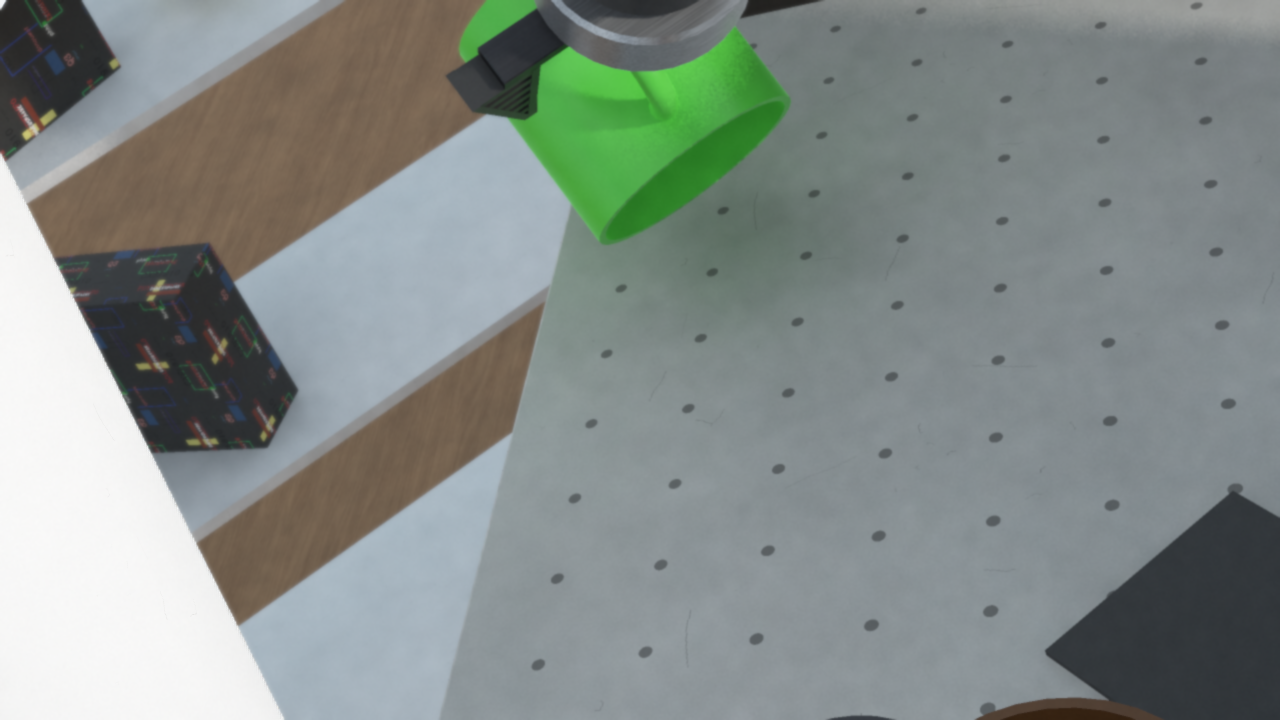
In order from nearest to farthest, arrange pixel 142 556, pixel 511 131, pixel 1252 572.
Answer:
1. pixel 142 556
2. pixel 1252 572
3. pixel 511 131

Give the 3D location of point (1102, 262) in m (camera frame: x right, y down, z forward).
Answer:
(0.164, -0.035, 0.776)

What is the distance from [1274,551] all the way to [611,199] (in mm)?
268

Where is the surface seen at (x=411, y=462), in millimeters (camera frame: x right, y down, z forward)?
(-211, 95, 2022)

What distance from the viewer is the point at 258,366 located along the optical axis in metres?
1.588

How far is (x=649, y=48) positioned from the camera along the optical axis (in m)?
0.685

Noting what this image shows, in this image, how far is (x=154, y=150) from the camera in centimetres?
263.0

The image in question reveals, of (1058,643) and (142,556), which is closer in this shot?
(142,556)

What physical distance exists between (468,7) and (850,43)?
1742mm

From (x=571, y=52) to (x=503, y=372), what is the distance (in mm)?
1301

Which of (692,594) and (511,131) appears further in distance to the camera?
(511,131)

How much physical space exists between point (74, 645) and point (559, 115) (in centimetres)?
47.1

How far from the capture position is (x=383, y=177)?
2.407 metres

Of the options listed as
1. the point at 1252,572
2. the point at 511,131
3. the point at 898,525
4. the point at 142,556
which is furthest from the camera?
the point at 511,131

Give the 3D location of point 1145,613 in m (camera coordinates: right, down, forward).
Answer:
(0.150, 0.075, 0.651)

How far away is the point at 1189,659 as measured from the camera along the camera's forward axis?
0.633 meters

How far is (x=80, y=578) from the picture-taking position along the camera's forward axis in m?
0.344

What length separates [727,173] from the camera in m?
0.894

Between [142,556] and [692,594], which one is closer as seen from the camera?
[142,556]

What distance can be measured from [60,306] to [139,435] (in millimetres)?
33

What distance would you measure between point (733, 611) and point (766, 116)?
0.715 feet

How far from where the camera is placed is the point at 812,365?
789mm

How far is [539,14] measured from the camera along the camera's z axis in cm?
71.1
